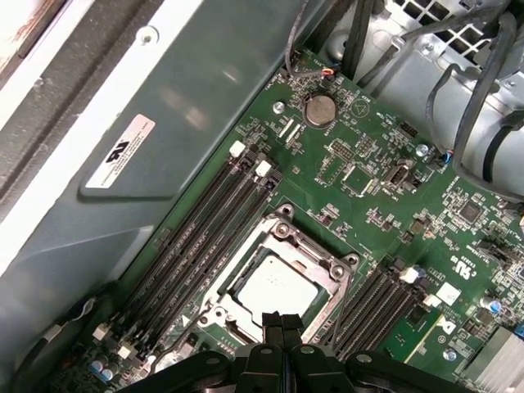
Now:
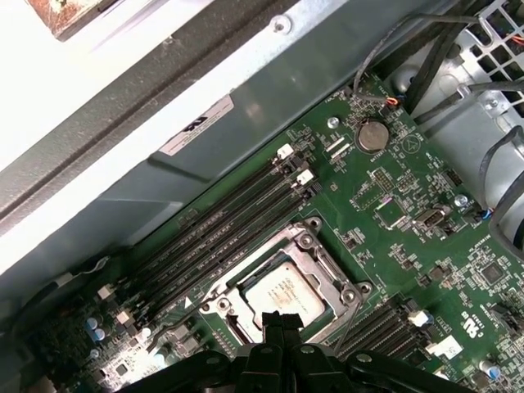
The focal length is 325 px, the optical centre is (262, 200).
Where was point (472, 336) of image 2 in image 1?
[466, 277]
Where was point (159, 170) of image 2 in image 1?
[101, 205]
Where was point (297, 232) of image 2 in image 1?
[272, 223]
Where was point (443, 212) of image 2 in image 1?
[406, 166]
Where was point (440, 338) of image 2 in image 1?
[437, 288]
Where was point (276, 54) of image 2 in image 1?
[151, 66]
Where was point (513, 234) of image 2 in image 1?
[481, 168]
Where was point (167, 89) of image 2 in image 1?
[53, 131]
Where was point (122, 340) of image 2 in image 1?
[132, 373]
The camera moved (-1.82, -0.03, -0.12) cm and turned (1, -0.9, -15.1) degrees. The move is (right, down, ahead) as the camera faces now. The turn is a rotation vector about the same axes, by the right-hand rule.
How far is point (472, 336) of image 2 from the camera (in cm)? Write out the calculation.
Same point in image 1: (466, 277)
Lens distortion: small
With the camera's turn undone = (466, 277) rotated by (-1, 0.9, 15.1) degrees = (446, 336)
Parallax in x = 446 - 472 = -26 px
Pixels from centre = 446 - 262 = 184 px
Depth = (focal length × move right - pixels from centre × move ahead) / parallax = (325 × (-1.82) - 184 × (-0.12)) / (-26) = (-591.5 - (-22.08)) / (-26) = -569.42 / (-26) = 21.9 cm
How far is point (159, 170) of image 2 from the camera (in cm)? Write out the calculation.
Same point in image 1: (101, 205)
Lens distortion: small
With the camera's turn undone = (101, 205) rotated by (-1, 0.9, 15.1) degrees = (111, 169)
Parallax in x = 111 - 159 = -48 px
Pixels from centre = 111 - 262 = -151 px
Depth = (focal length × move right - pixels from centre × move ahead) / parallax = (325 × (-1.82) - (-151) × (-0.12)) / (-48) = (-591.5 - 18.12) / (-48) = -609.62 / (-48) = 12.7 cm
